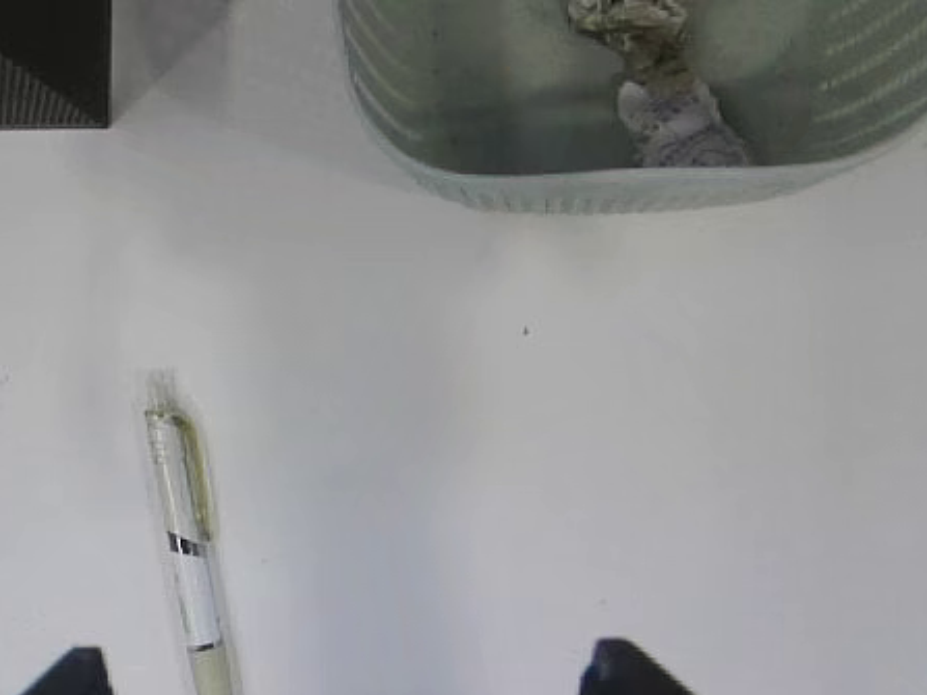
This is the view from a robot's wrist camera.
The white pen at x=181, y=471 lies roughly 23.9 cm from the fingertips.
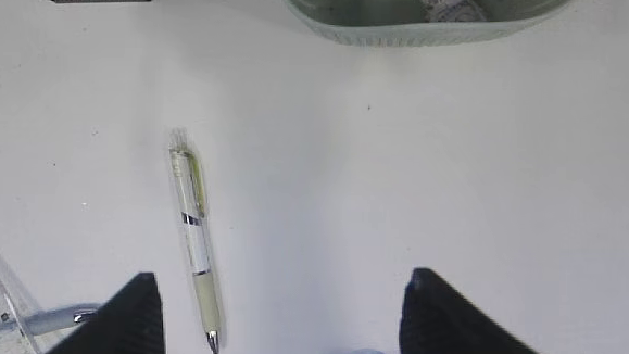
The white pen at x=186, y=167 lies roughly 24.2 cm from the fingertips.
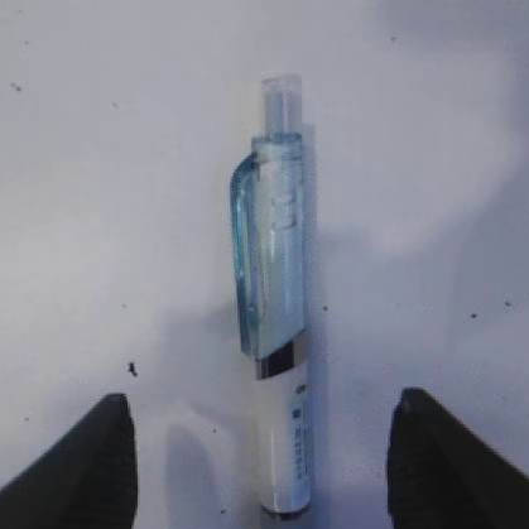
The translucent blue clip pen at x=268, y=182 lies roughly 4.9 cm from the fingertips.
